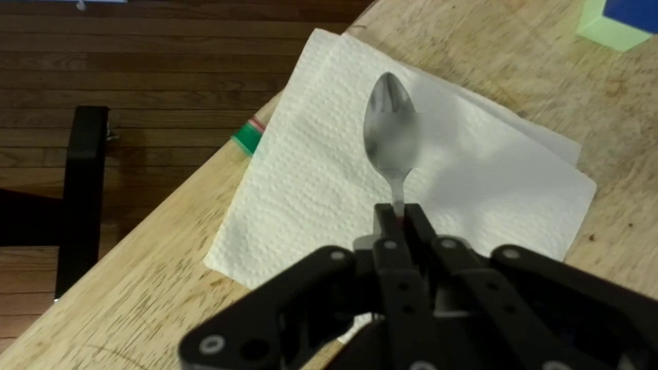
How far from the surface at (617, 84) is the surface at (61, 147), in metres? 1.189 m or so.
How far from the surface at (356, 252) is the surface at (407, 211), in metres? 0.038 m or so.
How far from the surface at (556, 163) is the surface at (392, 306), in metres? 0.173 m or so.
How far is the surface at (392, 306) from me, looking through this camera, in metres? Approximately 0.090 m.
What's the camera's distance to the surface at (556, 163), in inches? Roughly 8.4 in from the viewpoint.
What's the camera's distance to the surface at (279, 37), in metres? Looks like 1.119 m.
